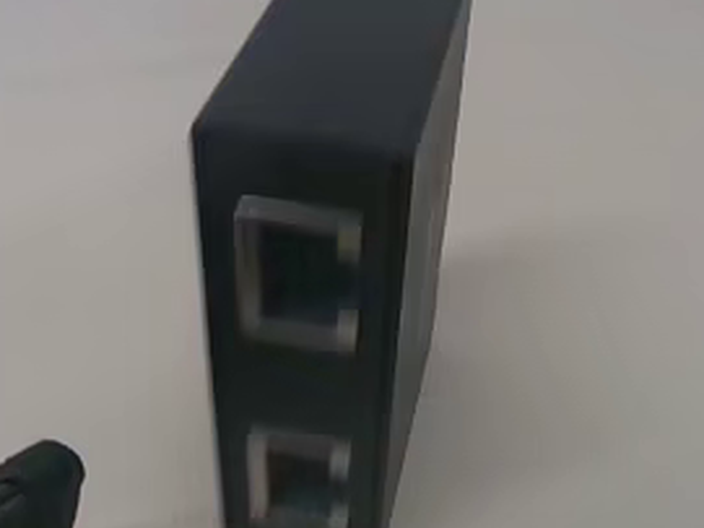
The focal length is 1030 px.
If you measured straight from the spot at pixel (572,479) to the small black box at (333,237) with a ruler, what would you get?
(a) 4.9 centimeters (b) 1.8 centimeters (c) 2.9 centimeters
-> a
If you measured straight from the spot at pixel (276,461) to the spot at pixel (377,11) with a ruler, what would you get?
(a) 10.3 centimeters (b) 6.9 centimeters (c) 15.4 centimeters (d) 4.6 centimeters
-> d
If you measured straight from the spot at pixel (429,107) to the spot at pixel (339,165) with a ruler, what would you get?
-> 1.1 centimeters
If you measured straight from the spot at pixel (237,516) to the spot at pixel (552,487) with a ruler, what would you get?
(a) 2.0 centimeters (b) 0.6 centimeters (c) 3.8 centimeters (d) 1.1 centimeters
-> c
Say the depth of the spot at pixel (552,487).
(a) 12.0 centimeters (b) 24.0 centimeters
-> a
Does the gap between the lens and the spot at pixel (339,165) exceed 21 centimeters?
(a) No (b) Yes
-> a
